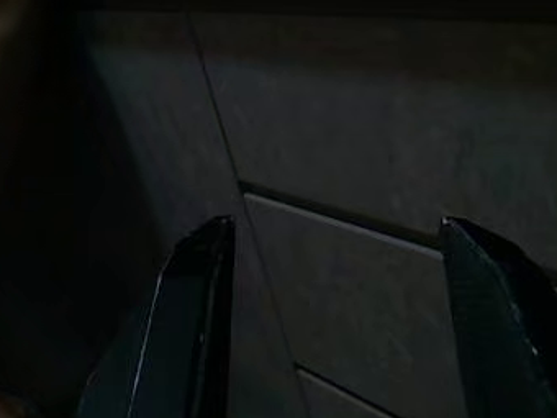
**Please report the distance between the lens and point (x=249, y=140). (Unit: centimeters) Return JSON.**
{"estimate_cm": 58.0}

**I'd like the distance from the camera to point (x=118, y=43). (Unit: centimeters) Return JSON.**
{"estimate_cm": 64.2}

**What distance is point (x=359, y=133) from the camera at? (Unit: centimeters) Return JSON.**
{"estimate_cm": 47.8}

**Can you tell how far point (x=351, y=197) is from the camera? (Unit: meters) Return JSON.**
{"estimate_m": 0.525}

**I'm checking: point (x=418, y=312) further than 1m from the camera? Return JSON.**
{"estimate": false}

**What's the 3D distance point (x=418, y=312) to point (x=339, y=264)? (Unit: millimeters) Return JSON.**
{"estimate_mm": 80}

